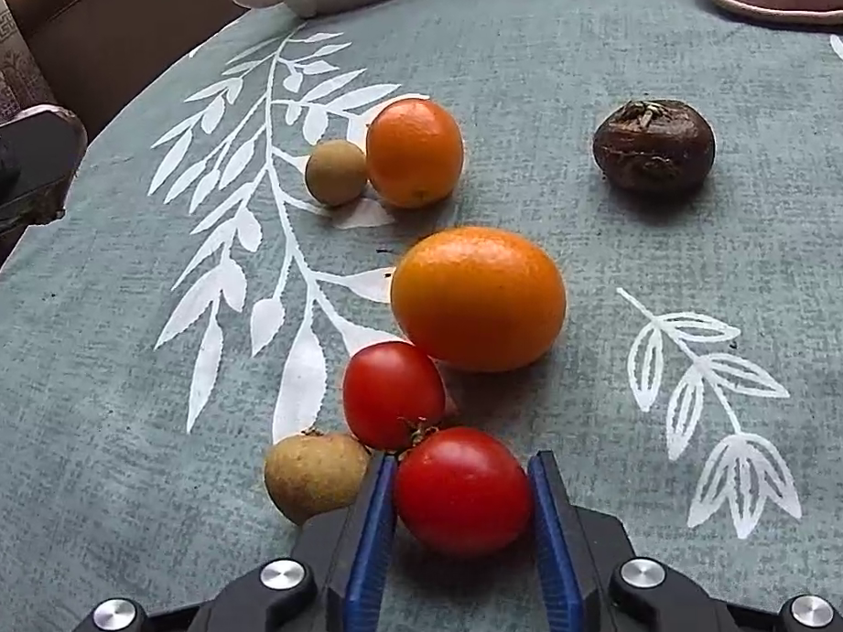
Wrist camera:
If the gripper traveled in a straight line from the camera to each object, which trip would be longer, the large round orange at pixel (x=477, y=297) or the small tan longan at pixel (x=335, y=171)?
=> The small tan longan
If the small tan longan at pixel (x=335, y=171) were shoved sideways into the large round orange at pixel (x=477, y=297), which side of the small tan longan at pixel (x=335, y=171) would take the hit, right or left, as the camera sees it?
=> Right
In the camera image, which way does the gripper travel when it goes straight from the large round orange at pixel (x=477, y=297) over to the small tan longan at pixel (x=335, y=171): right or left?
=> Left
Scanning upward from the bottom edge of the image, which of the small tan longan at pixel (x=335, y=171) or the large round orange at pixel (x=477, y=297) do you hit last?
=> The small tan longan
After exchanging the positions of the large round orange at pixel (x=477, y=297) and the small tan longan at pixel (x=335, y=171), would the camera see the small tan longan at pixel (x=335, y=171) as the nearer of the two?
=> Yes
